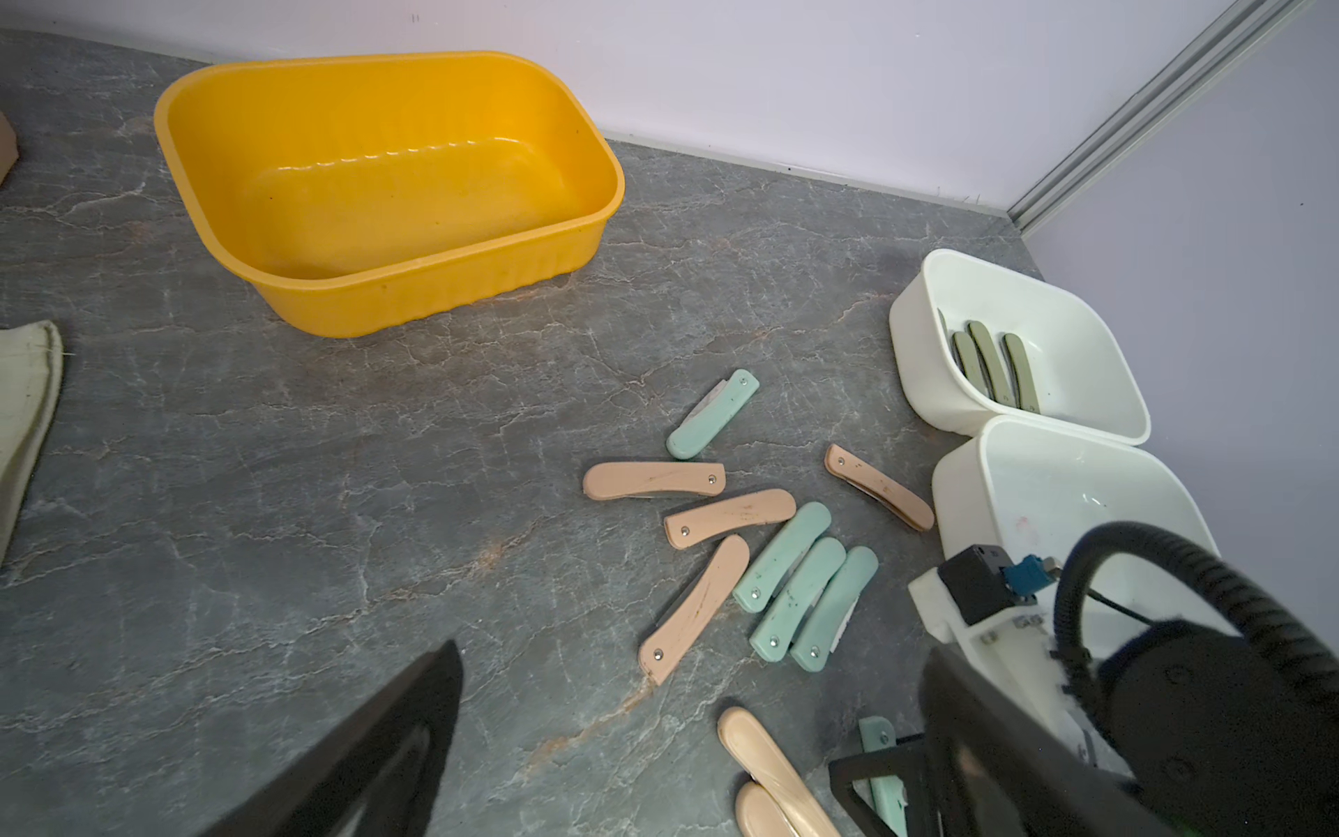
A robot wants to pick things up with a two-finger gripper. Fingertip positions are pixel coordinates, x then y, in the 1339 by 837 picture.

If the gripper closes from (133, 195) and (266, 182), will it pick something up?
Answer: Yes

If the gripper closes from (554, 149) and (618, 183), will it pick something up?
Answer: No

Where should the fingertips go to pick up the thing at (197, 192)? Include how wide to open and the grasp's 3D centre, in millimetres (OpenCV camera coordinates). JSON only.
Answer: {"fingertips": [[149, 239], [280, 224]], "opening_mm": 57, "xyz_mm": [-257, -96, 264]}

